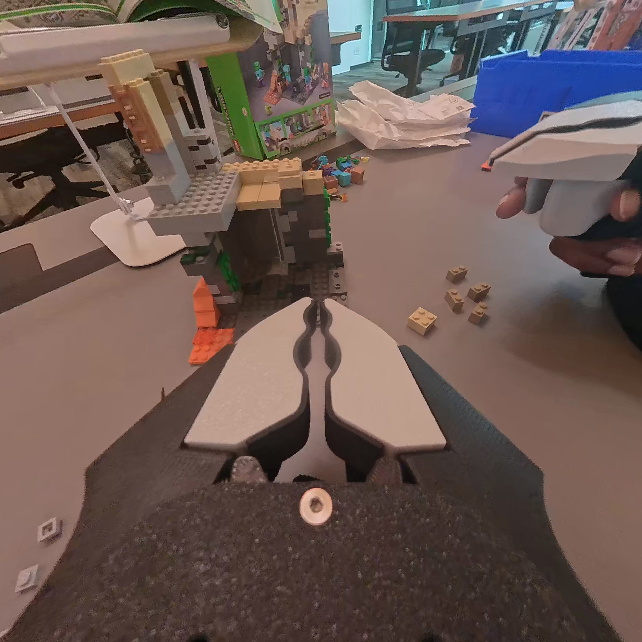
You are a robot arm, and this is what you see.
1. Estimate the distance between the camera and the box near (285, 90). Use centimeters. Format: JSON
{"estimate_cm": 44.2}
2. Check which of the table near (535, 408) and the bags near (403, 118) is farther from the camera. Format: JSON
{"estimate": "bags"}
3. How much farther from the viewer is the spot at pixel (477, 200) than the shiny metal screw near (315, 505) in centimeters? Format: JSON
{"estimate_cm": 29.5}
